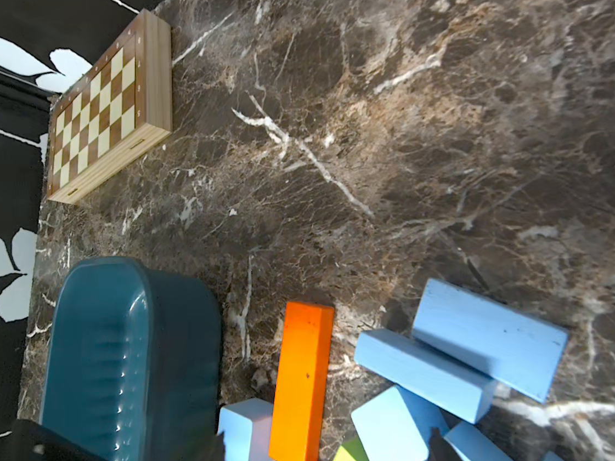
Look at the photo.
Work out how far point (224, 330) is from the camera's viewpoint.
approximately 28.9 centimetres
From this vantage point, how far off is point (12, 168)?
approximately 62.7 centimetres
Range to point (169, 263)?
approximately 35.1 centimetres
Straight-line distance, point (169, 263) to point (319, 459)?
approximately 21.4 centimetres
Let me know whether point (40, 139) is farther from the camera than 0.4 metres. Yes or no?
yes
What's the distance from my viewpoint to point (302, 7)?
approximately 28.4 centimetres
